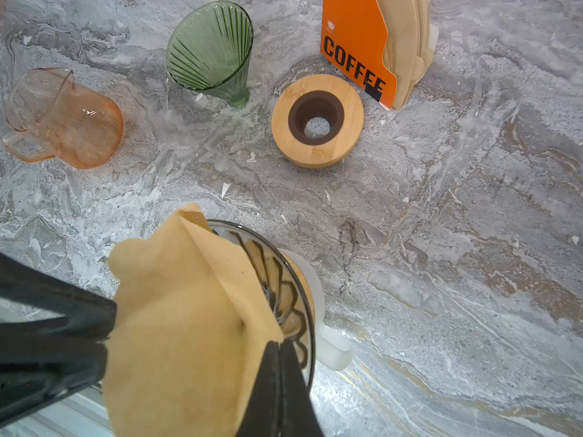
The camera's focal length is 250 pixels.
(1) closer one? pixel (426, 388) / pixel (219, 174)
Solution: Pixel (426, 388) is nearer.
(2) depth of pixel (547, 221)
Solution: Looks like 0.240 meters.
(3) Work out how far pixel (567, 176) is from the camera's viewpoint.
Solution: Its depth is about 0.244 meters.
(4) Is pixel (552, 256) or pixel (82, 293) the nearer one?
Solution: Pixel (82, 293) is closest.
(5) distance pixel (552, 256) and pixel (219, 174)
Solution: Estimated: 0.344 meters.
(6) How far away from the viewer does pixel (521, 263) sit?
Solution: Looks like 0.238 meters.
(7) Could you work out the distance between pixel (567, 176) and pixel (426, 388)?
Solution: 0.228 meters or so.
